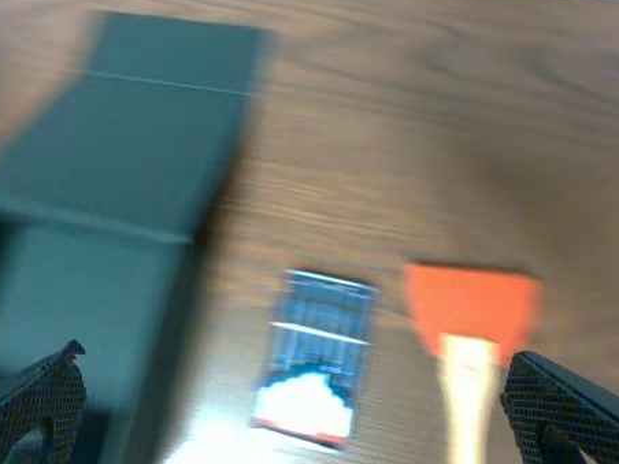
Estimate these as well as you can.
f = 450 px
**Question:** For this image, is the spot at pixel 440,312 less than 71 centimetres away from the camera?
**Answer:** Yep

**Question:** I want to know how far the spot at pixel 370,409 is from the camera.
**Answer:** 36.1 centimetres

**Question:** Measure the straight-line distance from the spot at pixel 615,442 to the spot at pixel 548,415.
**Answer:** 1.5 centimetres

